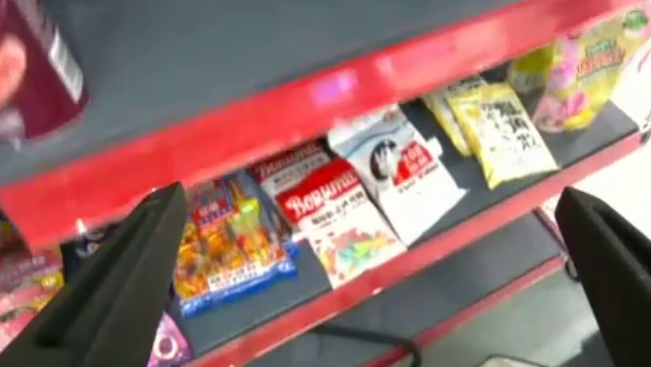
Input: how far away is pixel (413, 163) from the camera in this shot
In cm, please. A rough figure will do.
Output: ~74 cm
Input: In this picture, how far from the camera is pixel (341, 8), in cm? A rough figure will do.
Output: ~36 cm
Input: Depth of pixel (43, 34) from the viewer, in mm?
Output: ~259 mm
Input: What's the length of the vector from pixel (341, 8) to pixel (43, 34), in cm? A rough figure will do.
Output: ~19 cm
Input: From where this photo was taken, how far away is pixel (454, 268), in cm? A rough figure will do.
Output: ~113 cm
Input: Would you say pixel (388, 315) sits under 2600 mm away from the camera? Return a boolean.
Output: true
